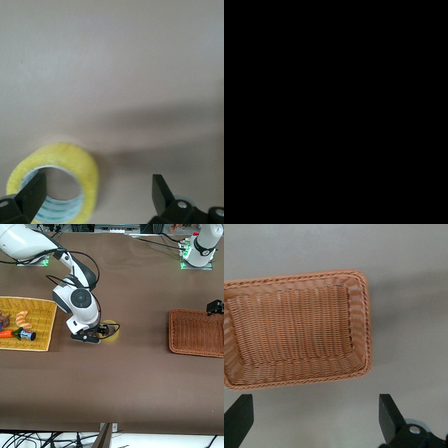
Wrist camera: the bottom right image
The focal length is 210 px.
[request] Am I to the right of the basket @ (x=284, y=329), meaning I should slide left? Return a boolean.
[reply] True
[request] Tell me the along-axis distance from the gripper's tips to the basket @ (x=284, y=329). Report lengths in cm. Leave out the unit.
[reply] 34.3
